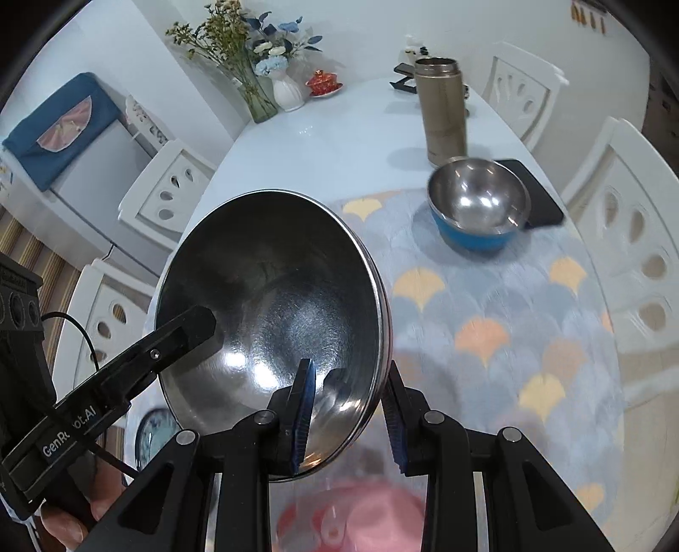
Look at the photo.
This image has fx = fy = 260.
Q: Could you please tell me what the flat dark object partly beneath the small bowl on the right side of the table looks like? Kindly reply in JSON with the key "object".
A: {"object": "smartphone"}
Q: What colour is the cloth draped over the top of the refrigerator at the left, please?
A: Mostly blue
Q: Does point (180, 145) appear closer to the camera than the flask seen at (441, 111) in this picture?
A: no
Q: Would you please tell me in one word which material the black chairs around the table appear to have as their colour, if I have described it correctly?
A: White
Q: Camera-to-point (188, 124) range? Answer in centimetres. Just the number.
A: 63.2
